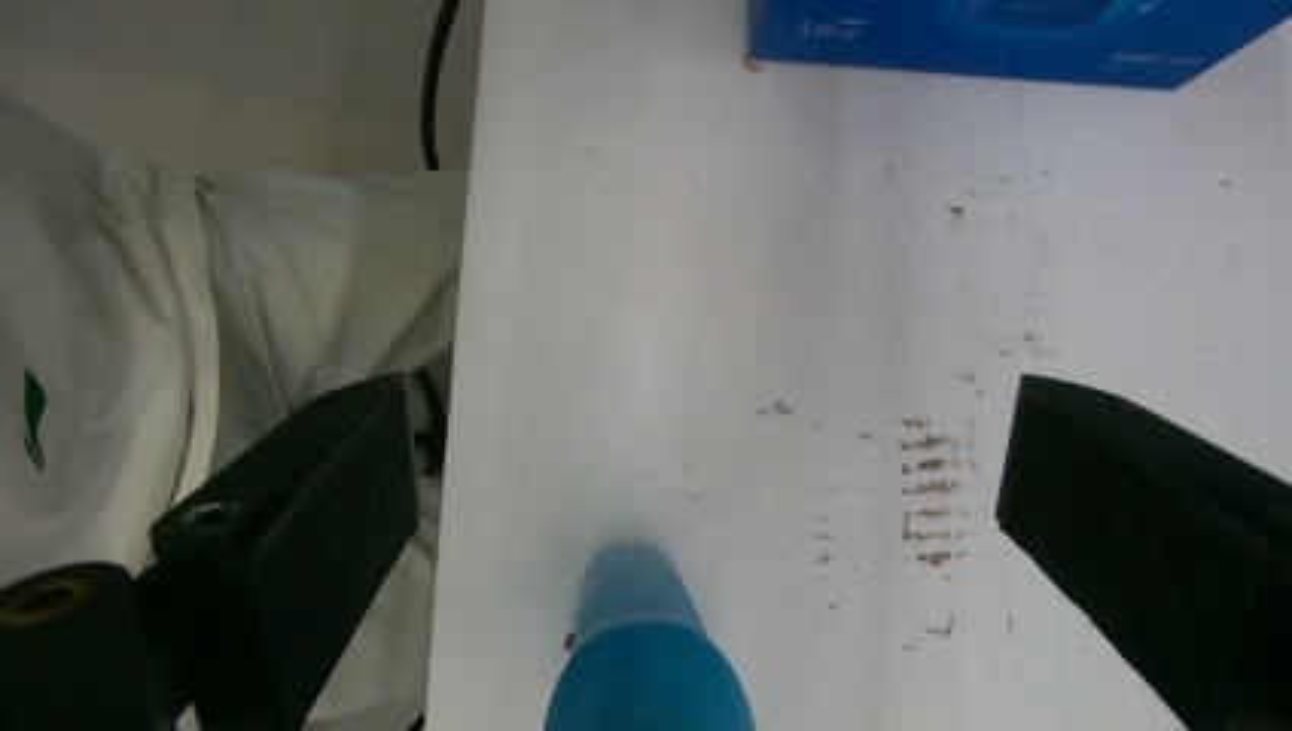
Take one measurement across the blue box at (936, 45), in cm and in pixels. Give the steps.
True size ≈ 24.6 cm
Endpoints: (748, 45), (1247, 45)
Size in pixels = 1247 - 748 = 499 px
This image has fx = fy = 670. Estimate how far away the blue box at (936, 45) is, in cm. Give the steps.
Depth = focal length * true size / size in pixels = 670 * 24.6 / 499 = 33.0 cm
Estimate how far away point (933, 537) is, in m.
0.32
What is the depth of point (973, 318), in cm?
34.1
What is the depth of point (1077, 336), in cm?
34.2
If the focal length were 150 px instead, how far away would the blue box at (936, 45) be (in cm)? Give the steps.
Depth = focal length * true size / size in pixels = 150 * 24.6 / 499 = 7.4 cm
